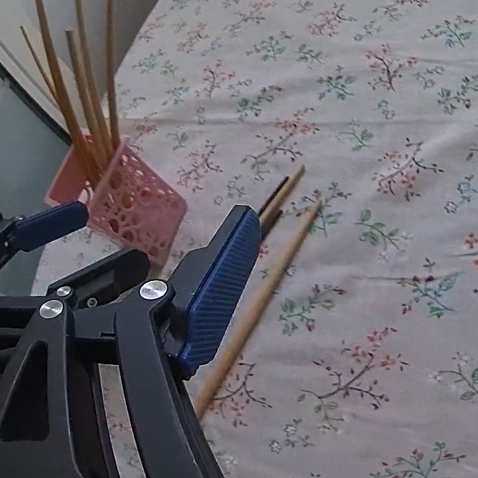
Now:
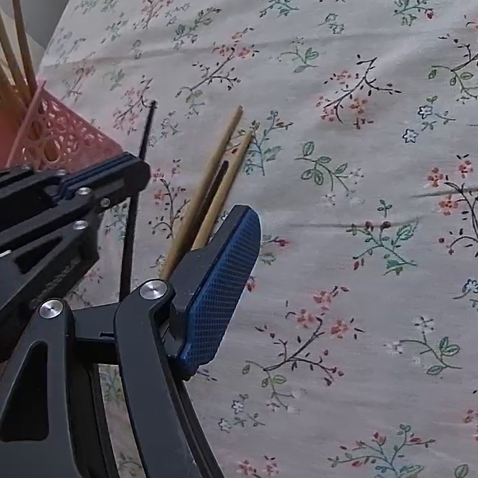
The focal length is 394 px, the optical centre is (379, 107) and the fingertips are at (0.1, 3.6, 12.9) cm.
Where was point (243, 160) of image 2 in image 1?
[310, 224]
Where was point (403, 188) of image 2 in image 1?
[445, 249]
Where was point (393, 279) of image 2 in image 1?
[434, 322]
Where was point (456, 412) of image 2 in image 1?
out of view
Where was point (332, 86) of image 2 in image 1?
[385, 163]
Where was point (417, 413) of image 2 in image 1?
[451, 432]
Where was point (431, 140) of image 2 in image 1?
[468, 211]
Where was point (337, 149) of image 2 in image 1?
[390, 217]
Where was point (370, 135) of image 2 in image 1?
[417, 206]
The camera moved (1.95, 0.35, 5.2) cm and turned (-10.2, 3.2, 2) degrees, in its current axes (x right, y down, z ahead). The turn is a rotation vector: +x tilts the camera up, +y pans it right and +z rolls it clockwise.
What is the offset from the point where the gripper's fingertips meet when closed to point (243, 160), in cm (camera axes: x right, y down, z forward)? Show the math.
In image 1: (310, 224)
Lens distortion: too large to triangulate
Depth by eye ≈ 24.8 cm
Right of the camera ≈ -9.0 cm
Down from the camera ≈ 3.5 cm
Offset = (right, down, depth) - fingertips = (-9.0, 3.5, 24.8) - (0.1, 3.6, 12.9) = (-9.1, -0.1, 11.9) cm
Would closing now pinch that exact spot? no
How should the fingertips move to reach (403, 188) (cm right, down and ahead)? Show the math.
In image 1: (445, 249)
Lens distortion: too large to triangulate
Depth by eye ≈ 21.9 cm
Right of the camera = (x - centre x) · depth / focal length = (403 - 379) · 21.9 / 394 = 1.3 cm
Down from the camera = (y - centre y) · depth / focal length = (188 - 107) · 21.9 / 394 = 4.5 cm
Offset = (right, down, depth) - fingertips = (1.3, 4.5, 21.9) - (0.1, 3.6, 12.9) = (1.2, 0.9, 9.0) cm
Would closing now pinch that exact spot? no
